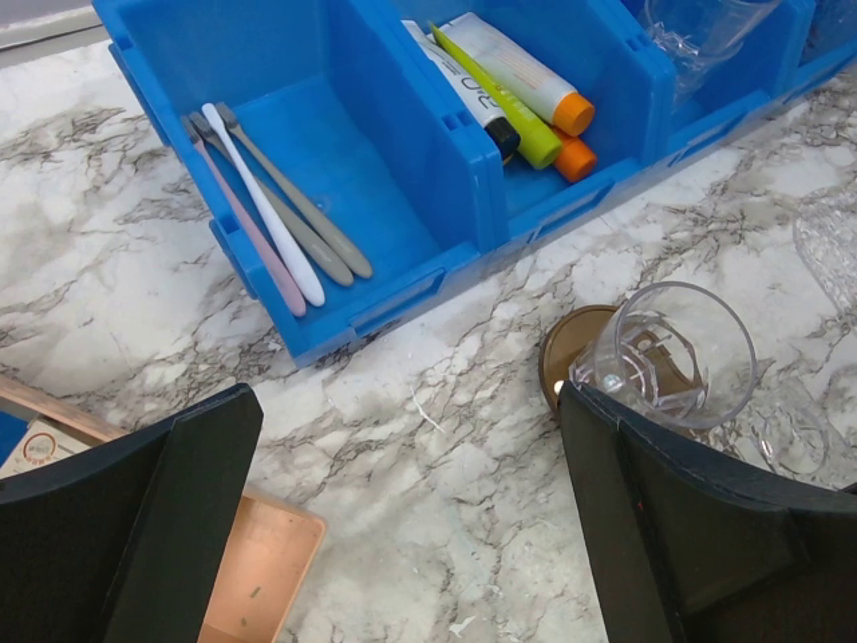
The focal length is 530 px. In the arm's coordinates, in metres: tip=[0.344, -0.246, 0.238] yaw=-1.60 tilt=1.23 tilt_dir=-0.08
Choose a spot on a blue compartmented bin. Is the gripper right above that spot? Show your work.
Blue compartmented bin: pixel (326, 81)
Spot straight below the gripper: (375, 469)
Offset right in the image ≈ -0.051 m
Offset up in the image ≈ 0.312 m
Image right, in the arm's axes = (cos(yaw), sin(yaw)) = (cos(-1.60), sin(-1.60)) = (-0.029, -1.000)
Image up, in the arm's axes = (-sin(yaw), cos(yaw)) = (1.000, -0.029)
Move = offset right * image right + offset up * image up = -0.051 * (-0.029, -1.000) + 0.312 * (1.000, -0.029) = (0.313, 0.042) m
New position = tip + move = (0.344, -0.246) + (0.313, 0.042) = (0.657, -0.204) m
Distance to move = sqrt(0.313^2 + 0.042^2) = 0.316 m
Lined up (within 0.02 m)? 0.316 >= 0.02, so no
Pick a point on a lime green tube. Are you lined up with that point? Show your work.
Lime green tube: pixel (540, 148)
Spot straight below the gripper: (375, 469)
Offset right in the image ≈ 0.118 m
Offset up in the image ≈ 0.237 m
Image right, in the arm's axes = (cos(yaw), sin(yaw)) = (cos(-1.60), sin(-1.60)) = (-0.029, -1.000)
Image up, in the arm's axes = (-sin(yaw), cos(yaw)) = (1.000, -0.029)
Move = offset right * image right + offset up * image up = 0.118 * (-0.029, -1.000) + 0.237 * (1.000, -0.029) = (0.234, -0.125) m
New position = tip + move = (0.344, -0.246) + (0.234, -0.125) = (0.578, -0.371) m
Distance to move = sqrt(0.234^2 + (-0.125)^2) = 0.265 m
Lined up (within 0.02 m)? 0.265 >= 0.02, so no
